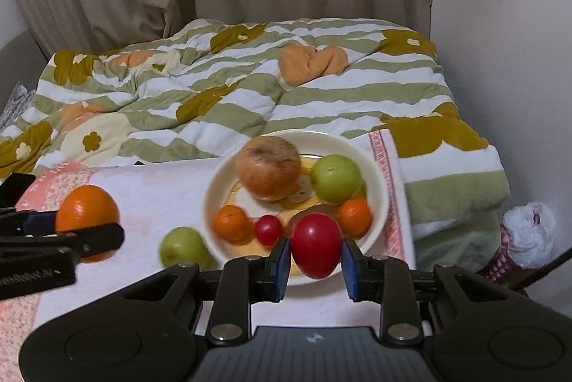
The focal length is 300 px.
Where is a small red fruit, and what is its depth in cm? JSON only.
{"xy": [267, 229], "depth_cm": 29.4}
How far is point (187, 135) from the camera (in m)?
0.669
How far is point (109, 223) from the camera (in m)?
0.166
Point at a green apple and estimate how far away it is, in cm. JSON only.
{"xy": [182, 247], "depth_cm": 26.6}
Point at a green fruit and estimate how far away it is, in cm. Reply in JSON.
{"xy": [337, 174], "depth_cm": 30.5}
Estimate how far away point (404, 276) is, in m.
0.085
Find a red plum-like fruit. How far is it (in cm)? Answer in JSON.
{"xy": [316, 245], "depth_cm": 13.1}
